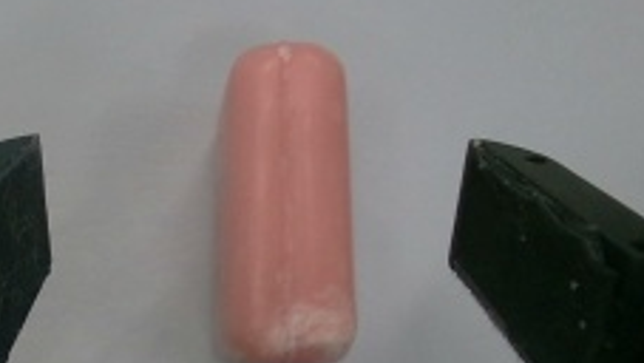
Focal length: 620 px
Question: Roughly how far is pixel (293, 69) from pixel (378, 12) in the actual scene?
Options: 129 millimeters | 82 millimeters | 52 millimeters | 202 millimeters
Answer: 82 millimeters

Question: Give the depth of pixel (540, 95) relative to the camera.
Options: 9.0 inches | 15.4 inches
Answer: 9.0 inches

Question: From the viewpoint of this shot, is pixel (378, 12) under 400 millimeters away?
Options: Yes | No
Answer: Yes

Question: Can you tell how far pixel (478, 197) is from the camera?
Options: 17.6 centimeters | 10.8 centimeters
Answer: 10.8 centimeters

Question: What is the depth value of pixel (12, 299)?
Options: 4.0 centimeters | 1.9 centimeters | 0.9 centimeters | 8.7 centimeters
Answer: 8.7 centimeters

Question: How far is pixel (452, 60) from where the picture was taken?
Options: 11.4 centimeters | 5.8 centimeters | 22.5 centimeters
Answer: 22.5 centimeters

